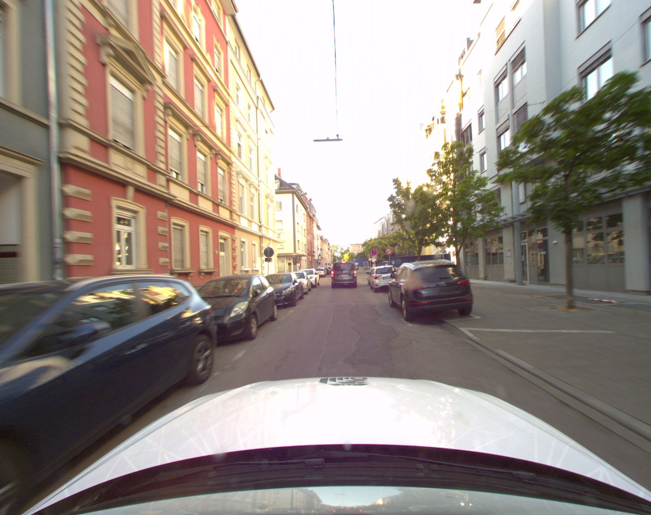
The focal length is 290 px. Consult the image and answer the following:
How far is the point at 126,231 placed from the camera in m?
9.29

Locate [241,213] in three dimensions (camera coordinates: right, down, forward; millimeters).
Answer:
(-5376, -2746, 19324)

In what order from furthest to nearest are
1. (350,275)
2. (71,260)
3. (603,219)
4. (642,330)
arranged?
(350,275), (603,219), (71,260), (642,330)

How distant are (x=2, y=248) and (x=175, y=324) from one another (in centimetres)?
572

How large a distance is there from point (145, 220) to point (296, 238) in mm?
33954

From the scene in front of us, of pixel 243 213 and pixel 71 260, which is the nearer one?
pixel 71 260

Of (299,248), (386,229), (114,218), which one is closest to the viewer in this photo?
(114,218)

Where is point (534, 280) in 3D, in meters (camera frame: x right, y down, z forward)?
(11.30, 1.20, 15.28)

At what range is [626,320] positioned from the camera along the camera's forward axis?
19.6 feet

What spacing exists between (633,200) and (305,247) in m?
46.8

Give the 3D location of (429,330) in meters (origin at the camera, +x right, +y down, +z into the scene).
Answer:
(2.55, 1.75, 7.01)

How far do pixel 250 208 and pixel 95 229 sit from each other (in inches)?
557

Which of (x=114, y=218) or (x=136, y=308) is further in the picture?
(x=114, y=218)

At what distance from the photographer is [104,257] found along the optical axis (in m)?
8.16

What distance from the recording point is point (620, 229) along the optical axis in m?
10.3

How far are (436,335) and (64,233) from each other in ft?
29.3

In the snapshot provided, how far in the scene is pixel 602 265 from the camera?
11095mm

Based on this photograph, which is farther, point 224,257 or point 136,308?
point 224,257

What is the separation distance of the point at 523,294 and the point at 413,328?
23.3 ft

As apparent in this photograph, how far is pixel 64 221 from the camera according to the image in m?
7.21

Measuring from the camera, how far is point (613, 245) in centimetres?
1055

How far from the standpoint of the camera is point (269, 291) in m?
8.73

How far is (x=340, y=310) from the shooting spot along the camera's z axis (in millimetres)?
10299
